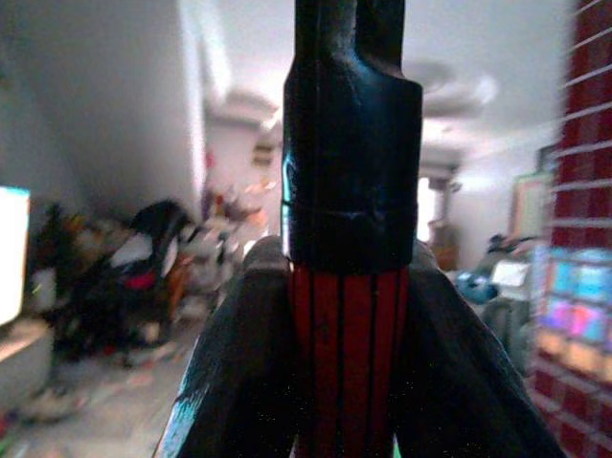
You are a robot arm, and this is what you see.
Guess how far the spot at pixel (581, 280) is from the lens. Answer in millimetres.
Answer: 477 millimetres
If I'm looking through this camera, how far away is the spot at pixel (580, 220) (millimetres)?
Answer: 493 millimetres
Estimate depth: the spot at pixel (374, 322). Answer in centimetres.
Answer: 6.0 centimetres
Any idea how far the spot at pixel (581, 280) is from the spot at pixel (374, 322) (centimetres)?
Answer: 53.4 centimetres
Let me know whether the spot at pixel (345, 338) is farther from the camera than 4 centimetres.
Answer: yes
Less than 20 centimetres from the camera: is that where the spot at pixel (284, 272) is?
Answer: yes
